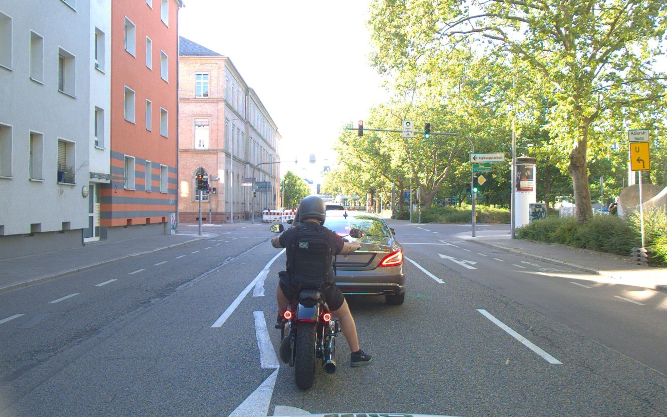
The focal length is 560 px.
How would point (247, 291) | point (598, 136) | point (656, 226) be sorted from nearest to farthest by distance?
point (247, 291), point (656, 226), point (598, 136)

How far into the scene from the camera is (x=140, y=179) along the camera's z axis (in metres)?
25.2

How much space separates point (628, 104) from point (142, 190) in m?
20.3

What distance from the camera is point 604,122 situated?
85.7 ft

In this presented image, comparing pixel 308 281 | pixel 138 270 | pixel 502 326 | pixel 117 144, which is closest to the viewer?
pixel 308 281

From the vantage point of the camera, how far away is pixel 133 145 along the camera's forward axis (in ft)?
79.4

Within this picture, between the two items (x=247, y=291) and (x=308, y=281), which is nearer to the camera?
(x=308, y=281)

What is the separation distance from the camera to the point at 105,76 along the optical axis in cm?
2126

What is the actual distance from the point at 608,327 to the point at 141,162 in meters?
21.9

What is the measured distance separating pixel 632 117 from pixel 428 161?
114 feet

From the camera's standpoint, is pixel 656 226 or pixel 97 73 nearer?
pixel 656 226

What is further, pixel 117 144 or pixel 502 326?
pixel 117 144

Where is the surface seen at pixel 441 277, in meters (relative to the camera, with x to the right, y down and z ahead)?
(2.24, 1.52, 12.30)

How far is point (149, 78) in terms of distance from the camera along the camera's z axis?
1039 inches

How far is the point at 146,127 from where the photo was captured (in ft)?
84.9

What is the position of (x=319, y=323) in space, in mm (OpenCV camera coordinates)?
(-155, 913, 4564)

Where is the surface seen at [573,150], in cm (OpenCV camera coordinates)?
(884, -197, 2119)

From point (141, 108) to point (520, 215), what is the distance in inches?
829

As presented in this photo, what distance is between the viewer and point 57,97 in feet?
57.0

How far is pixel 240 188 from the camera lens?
57415mm

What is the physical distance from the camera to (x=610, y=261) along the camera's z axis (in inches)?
630

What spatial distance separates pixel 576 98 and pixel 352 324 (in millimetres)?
16316

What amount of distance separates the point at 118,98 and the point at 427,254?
13.6 m
